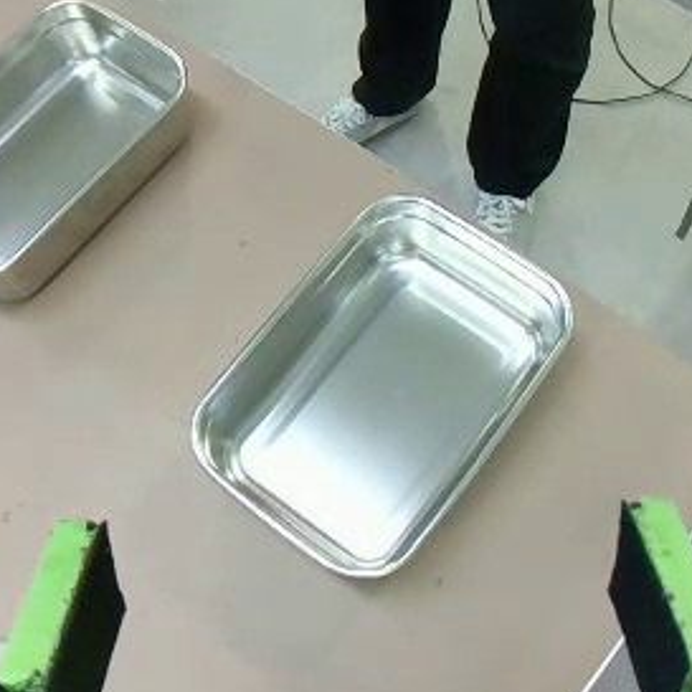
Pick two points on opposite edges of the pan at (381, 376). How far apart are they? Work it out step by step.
Real size ≈ 13.0 cm
Opposite edges: (283, 302), (487, 461)
Apparent size = √((487 - 283)² + (461 - 302)²) = 259 px
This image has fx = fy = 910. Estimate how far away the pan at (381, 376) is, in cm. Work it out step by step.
Distance = focal length × real size / apparent size = 910 × 13.0 / 259 = 45.7 cm
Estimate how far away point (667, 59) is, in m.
1.69
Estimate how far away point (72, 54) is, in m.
0.59
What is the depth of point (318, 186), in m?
0.55
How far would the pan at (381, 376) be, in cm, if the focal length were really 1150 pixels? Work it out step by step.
Distance = focal length × real size / apparent size = 1150 × 13.0 / 259 = 57.7 cm
